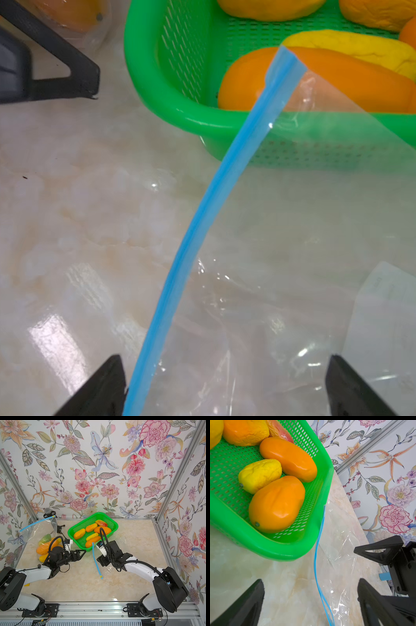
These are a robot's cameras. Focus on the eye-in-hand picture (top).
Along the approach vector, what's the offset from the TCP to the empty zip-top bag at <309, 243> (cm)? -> 11.7 centimeters in the pointing direction.
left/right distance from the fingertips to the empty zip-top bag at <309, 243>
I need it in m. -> 0.062 meters right, approximately.
